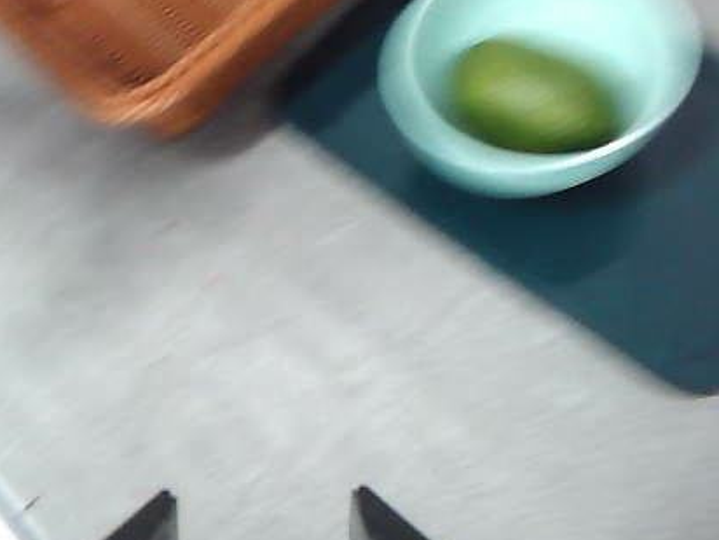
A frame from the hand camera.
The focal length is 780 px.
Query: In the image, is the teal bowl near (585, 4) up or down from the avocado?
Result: up
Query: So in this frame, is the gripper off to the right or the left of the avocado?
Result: left
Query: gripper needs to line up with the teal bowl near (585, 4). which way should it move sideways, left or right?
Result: right
